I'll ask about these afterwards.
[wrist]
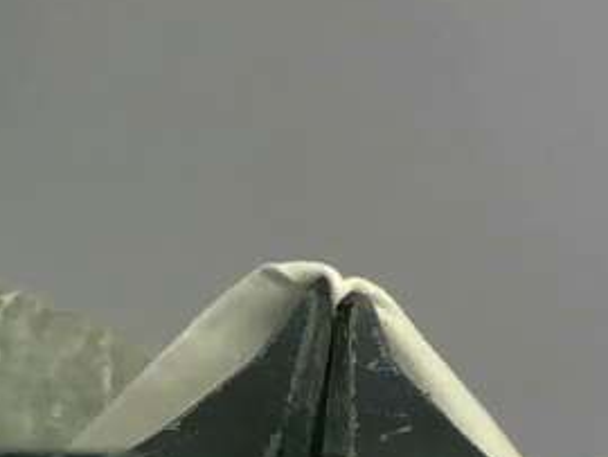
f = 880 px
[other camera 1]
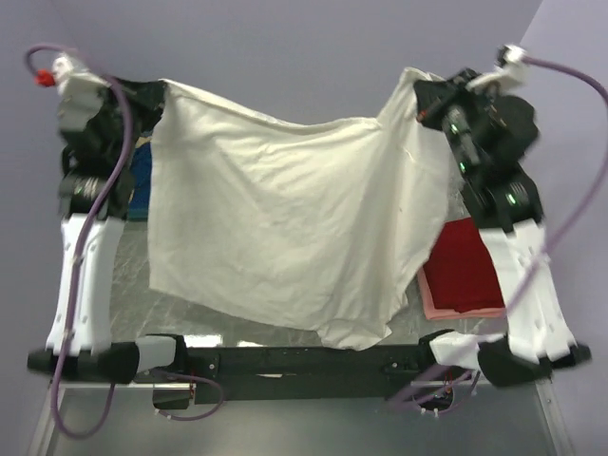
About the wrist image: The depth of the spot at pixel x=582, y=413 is 36.8 inches.
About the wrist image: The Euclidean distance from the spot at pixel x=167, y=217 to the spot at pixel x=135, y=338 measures 6.6 inches.
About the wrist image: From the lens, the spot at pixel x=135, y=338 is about 31.6 inches away.
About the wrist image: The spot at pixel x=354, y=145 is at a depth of 24.6 inches.
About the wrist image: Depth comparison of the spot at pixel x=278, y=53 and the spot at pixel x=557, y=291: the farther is the spot at pixel x=557, y=291.
